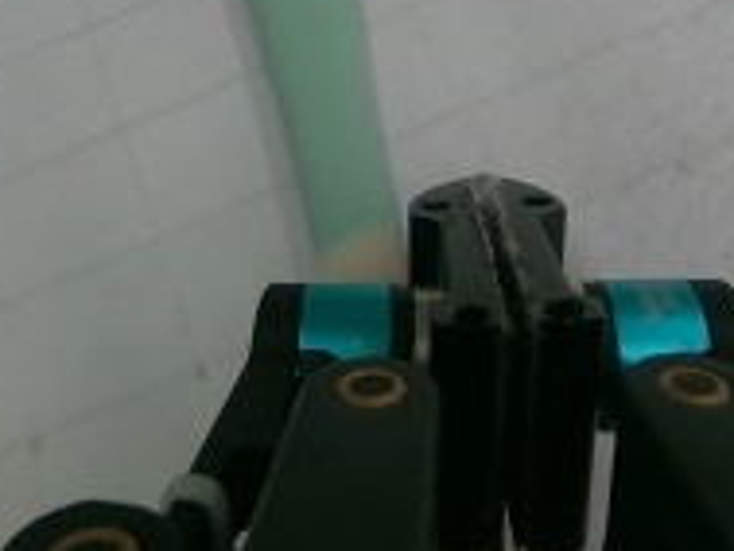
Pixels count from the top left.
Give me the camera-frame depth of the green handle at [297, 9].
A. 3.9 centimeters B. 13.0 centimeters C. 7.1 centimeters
B.
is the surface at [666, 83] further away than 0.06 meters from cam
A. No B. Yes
B.
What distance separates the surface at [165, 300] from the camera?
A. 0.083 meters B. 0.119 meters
B.
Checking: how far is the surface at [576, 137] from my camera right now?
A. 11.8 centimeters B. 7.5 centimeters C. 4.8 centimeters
A.
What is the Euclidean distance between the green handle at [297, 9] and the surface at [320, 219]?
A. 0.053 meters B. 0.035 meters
B.
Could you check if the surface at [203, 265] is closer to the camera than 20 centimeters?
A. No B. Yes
B.
